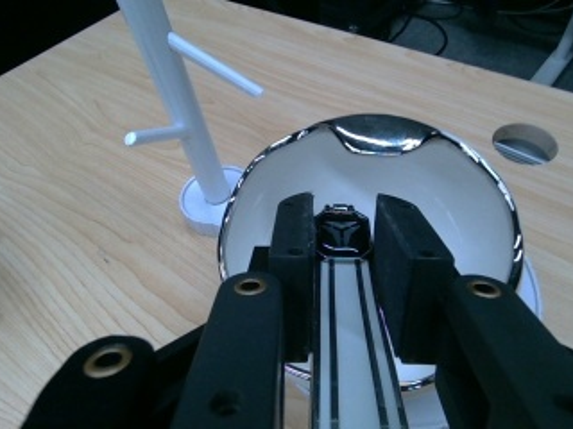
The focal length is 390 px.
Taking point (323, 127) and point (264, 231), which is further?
point (264, 231)

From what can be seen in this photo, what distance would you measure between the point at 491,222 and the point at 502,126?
0.199m

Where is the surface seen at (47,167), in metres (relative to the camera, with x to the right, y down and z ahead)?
(-0.219, -0.044, 0.371)

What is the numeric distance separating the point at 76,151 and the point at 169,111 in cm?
19.6

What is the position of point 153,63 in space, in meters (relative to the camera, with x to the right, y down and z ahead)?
(-0.069, -0.079, 0.207)

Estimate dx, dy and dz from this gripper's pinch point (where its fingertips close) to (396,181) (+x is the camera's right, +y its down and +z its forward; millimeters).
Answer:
(42, -24, 92)

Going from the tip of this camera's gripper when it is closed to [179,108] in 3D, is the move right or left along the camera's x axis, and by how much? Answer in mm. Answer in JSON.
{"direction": "left", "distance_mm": 77}

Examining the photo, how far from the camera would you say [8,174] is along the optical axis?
0.373 m

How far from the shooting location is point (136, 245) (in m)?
0.299

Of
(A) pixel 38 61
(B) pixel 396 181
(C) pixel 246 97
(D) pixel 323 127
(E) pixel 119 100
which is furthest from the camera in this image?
(A) pixel 38 61

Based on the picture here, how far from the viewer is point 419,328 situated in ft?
0.250

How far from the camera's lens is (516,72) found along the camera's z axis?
1.340 meters

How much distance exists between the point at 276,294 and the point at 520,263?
0.395ft

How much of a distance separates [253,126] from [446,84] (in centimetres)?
18.9

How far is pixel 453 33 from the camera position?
1.543 m

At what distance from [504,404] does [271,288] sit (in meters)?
0.040

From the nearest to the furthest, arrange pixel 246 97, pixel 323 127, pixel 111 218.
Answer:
pixel 323 127 < pixel 111 218 < pixel 246 97

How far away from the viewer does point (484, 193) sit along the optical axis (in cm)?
16.4

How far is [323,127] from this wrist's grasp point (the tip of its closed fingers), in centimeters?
8.1

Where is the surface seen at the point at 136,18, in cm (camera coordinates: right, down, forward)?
(-7.1, -9.4, 19.0)

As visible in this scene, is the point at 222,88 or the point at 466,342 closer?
the point at 466,342

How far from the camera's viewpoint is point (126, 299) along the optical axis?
0.893ft

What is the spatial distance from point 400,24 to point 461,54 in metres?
0.332

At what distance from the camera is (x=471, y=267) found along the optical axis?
0.168 metres

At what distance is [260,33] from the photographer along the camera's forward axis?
0.468 metres

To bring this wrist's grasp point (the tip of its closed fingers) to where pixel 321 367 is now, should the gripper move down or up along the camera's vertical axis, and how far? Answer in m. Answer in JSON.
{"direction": "down", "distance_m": 0.022}

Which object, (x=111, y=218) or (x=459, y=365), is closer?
(x=459, y=365)
